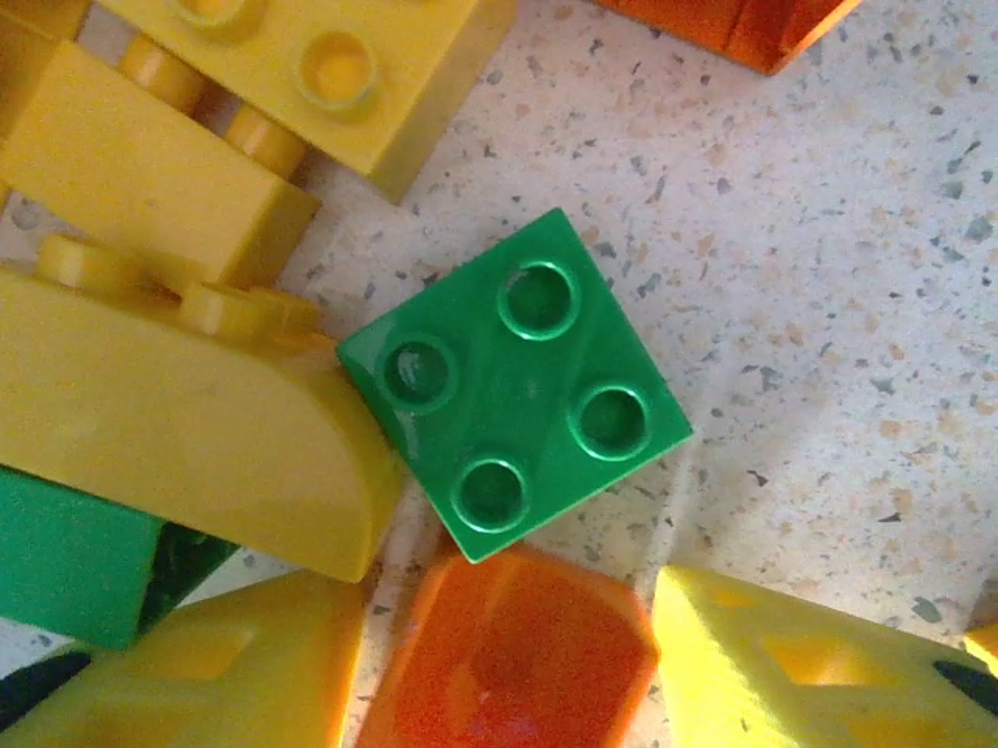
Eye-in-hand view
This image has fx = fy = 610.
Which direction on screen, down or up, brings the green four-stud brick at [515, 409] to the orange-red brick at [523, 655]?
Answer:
Down.
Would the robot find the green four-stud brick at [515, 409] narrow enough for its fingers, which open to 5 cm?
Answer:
Yes.
